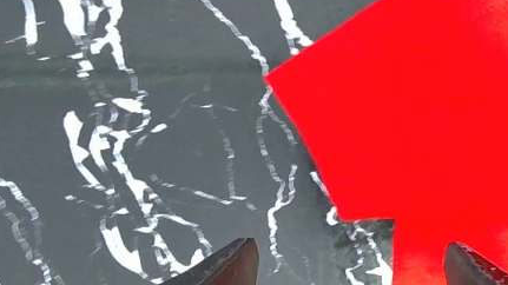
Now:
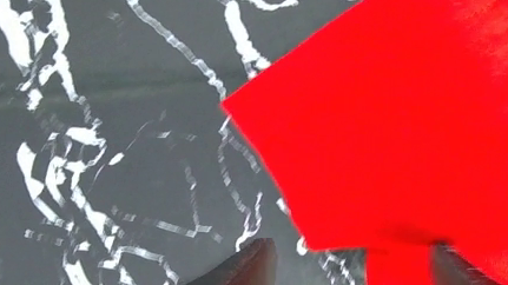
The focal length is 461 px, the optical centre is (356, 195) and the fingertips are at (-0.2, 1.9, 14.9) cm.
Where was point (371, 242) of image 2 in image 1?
[399, 215]
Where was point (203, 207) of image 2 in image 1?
[239, 177]
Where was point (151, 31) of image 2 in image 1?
[201, 6]
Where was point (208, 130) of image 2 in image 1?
[248, 103]
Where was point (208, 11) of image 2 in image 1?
out of view
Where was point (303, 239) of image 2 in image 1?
[334, 210]
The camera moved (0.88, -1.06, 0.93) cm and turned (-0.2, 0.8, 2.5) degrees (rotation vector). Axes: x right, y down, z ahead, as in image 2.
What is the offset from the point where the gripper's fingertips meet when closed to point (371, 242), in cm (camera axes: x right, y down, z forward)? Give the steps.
In image 1: (399, 215)
Lens distortion: small
Corrected for the turn = (399, 215) rotated by (0.2, -0.8, -2.5) degrees = (393, 212)
Disparity in y = 212 - 242 = -30 px
Pixels from centre = 212 - 195 = 17 px
Depth = (focal length · move down - pixels from centre · move ahead) / disparity = (461 · (-1.06) - 17 · 0.93) / (-30) = (-488.66 - 15.81) / (-30) = -504.47 / (-30) = 16.8 cm
Right of the camera = (x - centre x) · depth / focal length = (371 - 356) · 16.8 / 461 = 0.5 cm
Down from the camera = (y - centre y) · depth / focal length = (242 - 195) · 16.8 / 461 = 1.7 cm
Offset = (right, down, depth) - fingertips = (0.5, 1.7, 16.8) - (-0.2, 1.9, 14.9) = (0.7, -0.2, 1.9) cm
Would the fingertips close on that exact spot? maybe
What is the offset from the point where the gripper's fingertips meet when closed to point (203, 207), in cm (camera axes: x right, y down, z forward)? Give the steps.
In image 1: (239, 177)
Lens distortion: small
Corrected for the turn = (239, 177) rotated by (0.2, -0.8, -2.5) degrees = (231, 181)
Disparity in x = 231 - 203 = 28 px
Pixels from centre = 231 - 356 = -125 px
Depth = (focal length · move right - pixels from centre · move ahead) / disparity = (461 · 0.88 - (-125) · 0.93) / 28 = (405.68 - (-116.25)) / 28 = 521.93 / 28 = 18.6 cm
Right of the camera = (x - centre x) · depth / focal length = (203 - 356) · 18.6 / 461 = -6.2 cm
Down from the camera = (y - centre y) · depth / focal length = (207 - 195) · 18.6 / 461 = 0.5 cm
Offset = (right, down, depth) - fingertips = (-6.2, 0.5, 18.6) - (-0.2, 1.9, 14.9) = (-6.0, -1.4, 3.7) cm
Would the fingertips close on that exact spot? no
